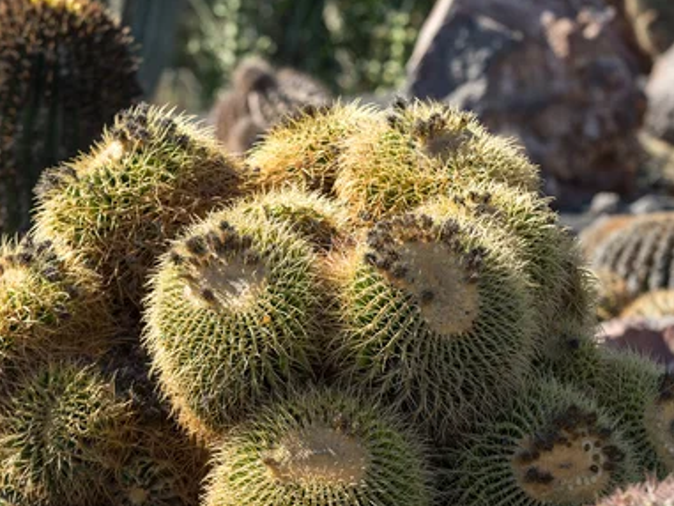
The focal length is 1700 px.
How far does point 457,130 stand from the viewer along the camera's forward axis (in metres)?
4.22

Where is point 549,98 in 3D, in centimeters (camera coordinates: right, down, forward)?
(144, -105, 1156)

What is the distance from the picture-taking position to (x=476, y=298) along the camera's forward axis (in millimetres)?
3678

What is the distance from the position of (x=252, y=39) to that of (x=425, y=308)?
16019 mm

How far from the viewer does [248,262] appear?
3.70 m

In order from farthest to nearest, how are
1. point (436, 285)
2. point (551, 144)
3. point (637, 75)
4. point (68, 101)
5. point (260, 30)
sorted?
point (260, 30) → point (637, 75) → point (551, 144) → point (68, 101) → point (436, 285)

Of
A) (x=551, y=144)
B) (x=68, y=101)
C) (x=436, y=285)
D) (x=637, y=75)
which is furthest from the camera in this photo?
(x=637, y=75)

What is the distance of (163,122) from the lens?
4.28 metres

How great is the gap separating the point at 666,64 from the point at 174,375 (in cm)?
1038

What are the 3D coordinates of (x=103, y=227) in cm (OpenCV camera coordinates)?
(-57, -6, 417)

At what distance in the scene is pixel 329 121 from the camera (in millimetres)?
4420

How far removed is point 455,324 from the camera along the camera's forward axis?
12.0ft

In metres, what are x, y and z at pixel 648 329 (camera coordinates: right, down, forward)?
(1.22, 0.30, 6.65)

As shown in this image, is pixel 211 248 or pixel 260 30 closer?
pixel 211 248

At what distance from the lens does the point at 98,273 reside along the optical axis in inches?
165

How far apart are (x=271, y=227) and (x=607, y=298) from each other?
3767mm

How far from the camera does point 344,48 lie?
19656 millimetres

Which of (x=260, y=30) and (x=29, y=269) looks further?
(x=260, y=30)

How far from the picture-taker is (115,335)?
13.7 ft

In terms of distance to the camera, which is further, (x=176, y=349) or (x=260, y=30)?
(x=260, y=30)

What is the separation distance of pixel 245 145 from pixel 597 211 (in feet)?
8.07

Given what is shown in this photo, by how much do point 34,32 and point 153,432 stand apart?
2.97 meters

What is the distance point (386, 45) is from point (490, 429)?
51.4 feet
